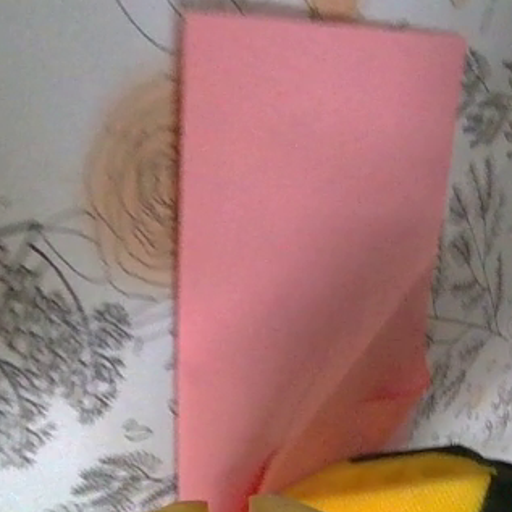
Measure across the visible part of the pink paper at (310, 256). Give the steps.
Physical size ~ 11.3 cm
Edge pixels: (298, 478), (324, 24)
Size in the image = sqrt((324 - 298)**2 + (478 - 24)**2) = 455 px
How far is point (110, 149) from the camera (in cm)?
10.5
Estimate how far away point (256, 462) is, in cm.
15.6
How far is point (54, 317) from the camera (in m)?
0.107
